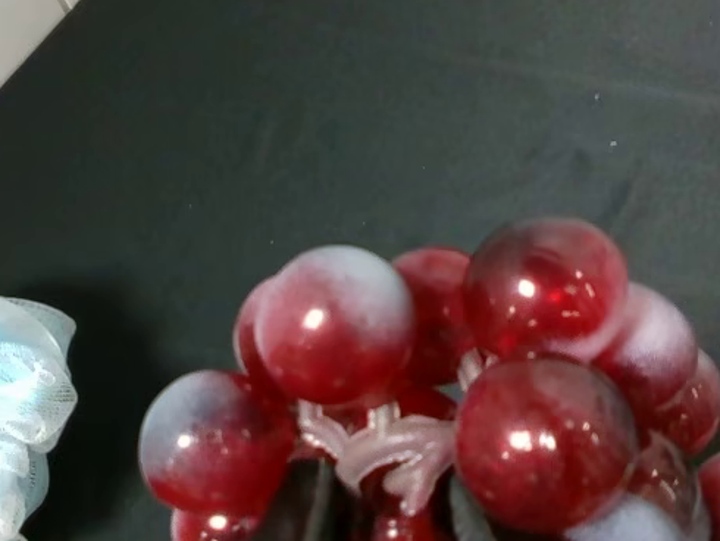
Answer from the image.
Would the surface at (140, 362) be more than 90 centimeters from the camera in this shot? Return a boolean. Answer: false
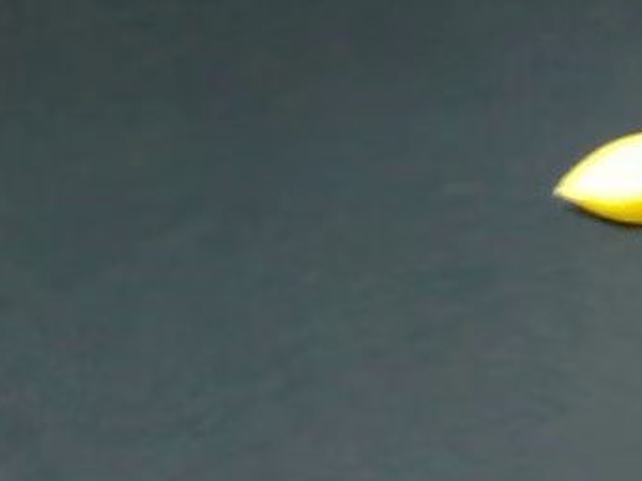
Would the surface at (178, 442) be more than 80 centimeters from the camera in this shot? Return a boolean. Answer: false
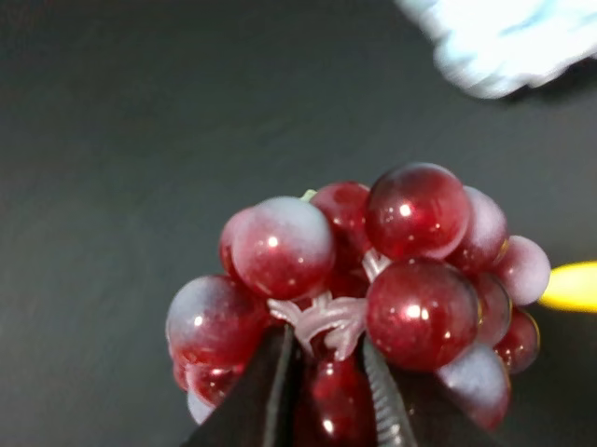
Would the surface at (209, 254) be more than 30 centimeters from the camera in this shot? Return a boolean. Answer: true
